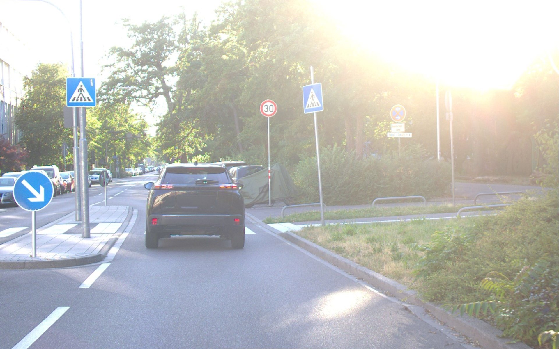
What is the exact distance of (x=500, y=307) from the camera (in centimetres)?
821

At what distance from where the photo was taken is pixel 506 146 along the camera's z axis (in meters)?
66.9

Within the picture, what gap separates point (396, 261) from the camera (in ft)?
44.5

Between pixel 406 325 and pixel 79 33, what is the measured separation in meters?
20.0

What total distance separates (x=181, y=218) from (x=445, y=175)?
64.7 ft

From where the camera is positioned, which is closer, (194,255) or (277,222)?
(194,255)

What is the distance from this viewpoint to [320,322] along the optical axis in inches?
361

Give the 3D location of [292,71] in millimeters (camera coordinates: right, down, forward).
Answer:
(631, -4102, 41426)

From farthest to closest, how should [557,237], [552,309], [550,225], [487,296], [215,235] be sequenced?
[215,235], [550,225], [557,237], [487,296], [552,309]

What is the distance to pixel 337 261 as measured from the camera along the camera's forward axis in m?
15.3

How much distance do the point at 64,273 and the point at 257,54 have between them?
32.7 m

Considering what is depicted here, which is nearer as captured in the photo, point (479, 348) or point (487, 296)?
point (479, 348)

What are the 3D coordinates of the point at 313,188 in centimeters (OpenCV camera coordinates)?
(124, 60, 3470)

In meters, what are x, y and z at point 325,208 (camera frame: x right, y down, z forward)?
(1.33, 1.06, 27.92)

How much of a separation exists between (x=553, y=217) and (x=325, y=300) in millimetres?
3063

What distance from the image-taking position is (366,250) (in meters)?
15.5

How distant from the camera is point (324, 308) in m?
9.98

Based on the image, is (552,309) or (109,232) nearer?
(552,309)

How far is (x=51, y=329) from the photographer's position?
8785 mm

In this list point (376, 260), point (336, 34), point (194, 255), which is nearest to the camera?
point (376, 260)

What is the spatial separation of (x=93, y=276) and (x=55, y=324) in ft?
12.1

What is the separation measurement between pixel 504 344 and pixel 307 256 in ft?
28.3

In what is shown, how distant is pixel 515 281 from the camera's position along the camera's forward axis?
808cm
